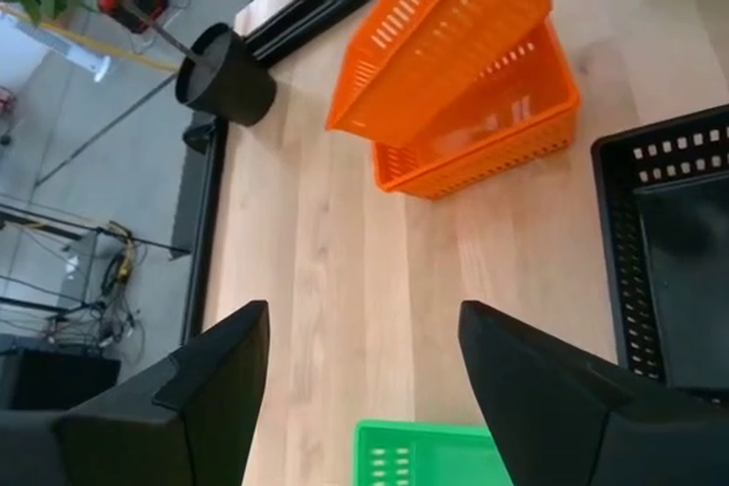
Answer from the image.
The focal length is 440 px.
> For someone standing in front of the camera and facing it, is the black basket at x=675, y=166 to their left or right?
Left
> Would turning the camera left reduce the error in centring the orange basket at x=528, y=100?
No
